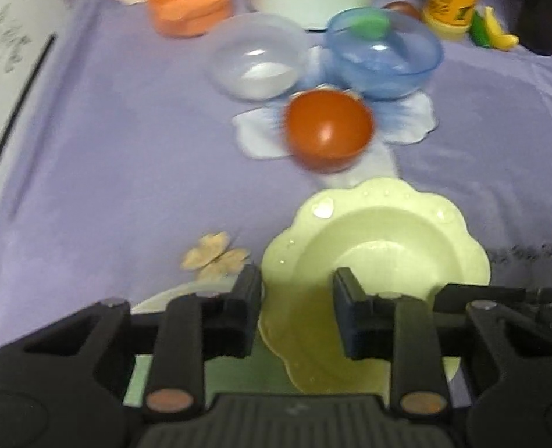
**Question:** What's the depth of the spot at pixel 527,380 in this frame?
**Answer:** about 0.063 m

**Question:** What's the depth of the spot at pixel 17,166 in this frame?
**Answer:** about 0.310 m

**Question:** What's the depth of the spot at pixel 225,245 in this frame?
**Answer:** about 0.281 m

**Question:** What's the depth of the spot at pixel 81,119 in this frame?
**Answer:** about 0.334 m

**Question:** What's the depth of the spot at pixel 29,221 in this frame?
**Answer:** about 0.284 m

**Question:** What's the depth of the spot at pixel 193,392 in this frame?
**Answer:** about 0.069 m

